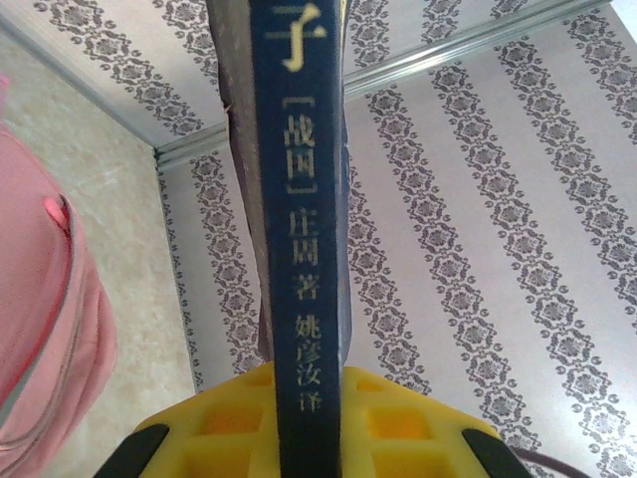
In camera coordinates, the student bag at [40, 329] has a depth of 30.3cm.
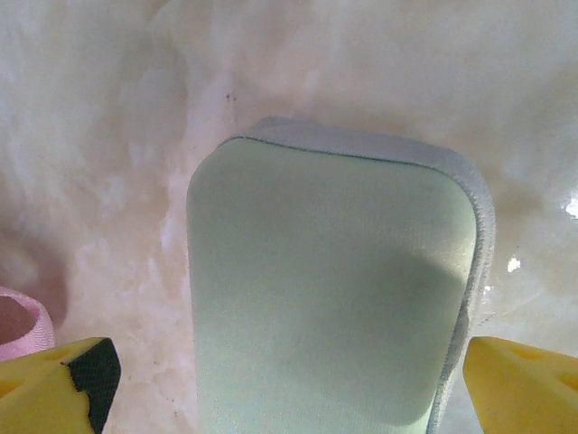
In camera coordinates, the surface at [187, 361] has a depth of 17.1cm.
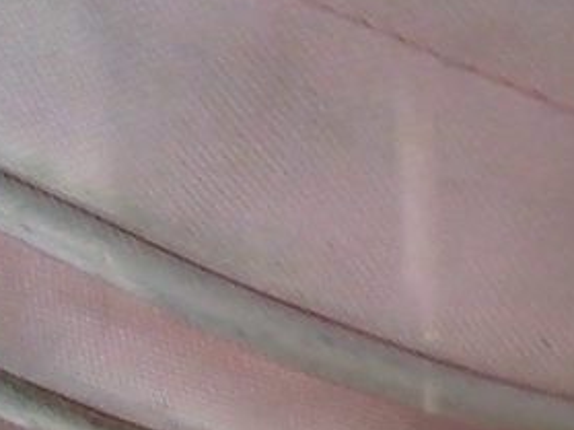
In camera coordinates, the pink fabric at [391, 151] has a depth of 8.1cm.
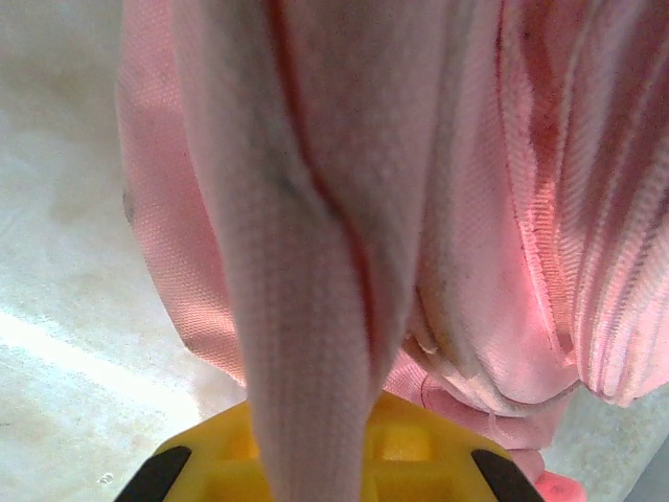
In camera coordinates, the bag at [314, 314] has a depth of 6.3cm.
